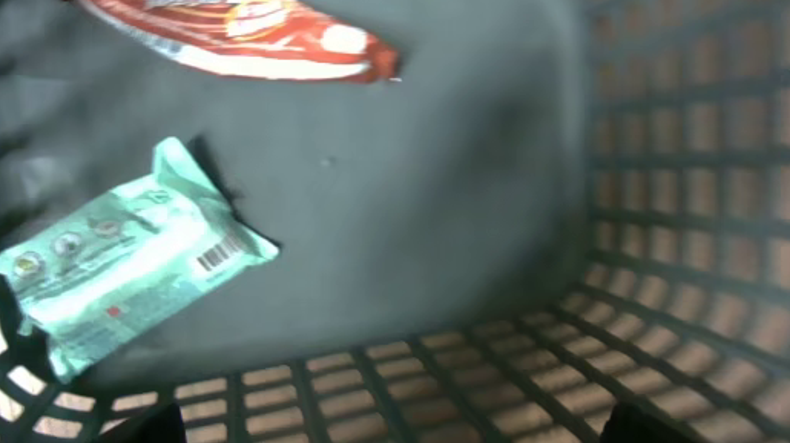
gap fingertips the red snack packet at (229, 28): 24 cm
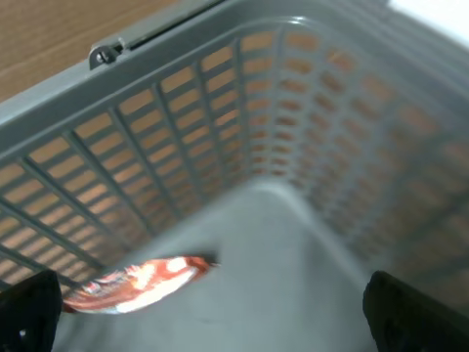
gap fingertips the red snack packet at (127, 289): 30 cm
